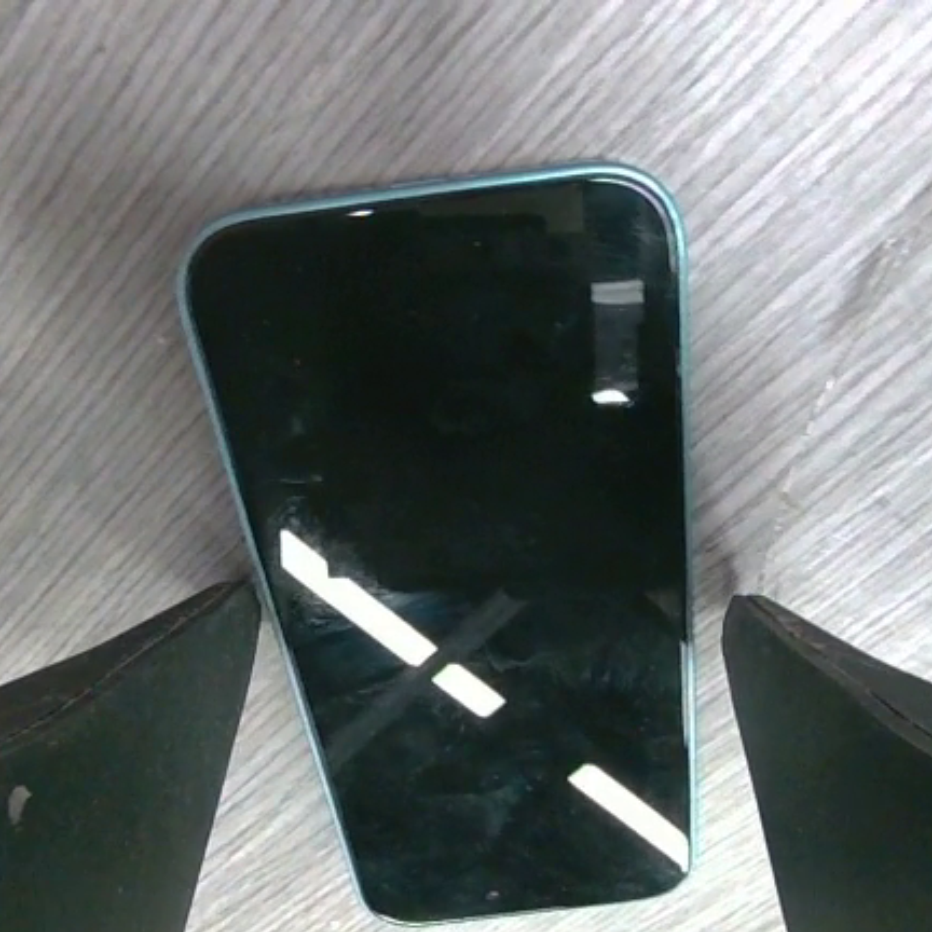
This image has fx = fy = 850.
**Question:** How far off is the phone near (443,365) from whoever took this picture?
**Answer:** 12.5 centimetres

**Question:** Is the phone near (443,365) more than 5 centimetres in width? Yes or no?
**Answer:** yes

